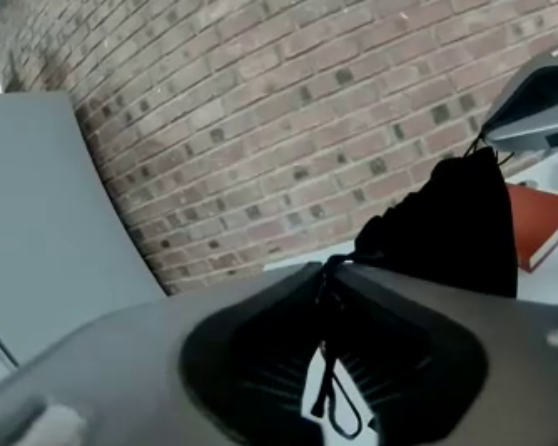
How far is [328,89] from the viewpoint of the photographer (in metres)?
0.51

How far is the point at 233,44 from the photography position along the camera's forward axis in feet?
1.66

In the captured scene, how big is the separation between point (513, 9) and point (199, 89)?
838mm

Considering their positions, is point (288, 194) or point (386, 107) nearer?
point (386, 107)

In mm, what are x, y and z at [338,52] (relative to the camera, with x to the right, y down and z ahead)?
(127, -376, 461)

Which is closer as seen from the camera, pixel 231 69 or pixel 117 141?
pixel 231 69

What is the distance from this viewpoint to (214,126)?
24.39 inches

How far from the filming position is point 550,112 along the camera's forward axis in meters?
0.11

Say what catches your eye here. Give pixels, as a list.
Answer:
- drawstrings (326, 341)

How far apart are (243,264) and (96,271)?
422mm

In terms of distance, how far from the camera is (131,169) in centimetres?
75.9

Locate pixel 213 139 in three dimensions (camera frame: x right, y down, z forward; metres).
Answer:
(-0.180, -0.213, 0.639)

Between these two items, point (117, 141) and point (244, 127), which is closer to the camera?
point (244, 127)

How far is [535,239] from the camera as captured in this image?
0.974 feet

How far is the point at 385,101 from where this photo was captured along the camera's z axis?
49.0cm

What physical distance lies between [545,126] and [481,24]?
0.51m

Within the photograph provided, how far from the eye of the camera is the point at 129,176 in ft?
2.54

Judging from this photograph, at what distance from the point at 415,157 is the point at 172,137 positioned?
2.139ft
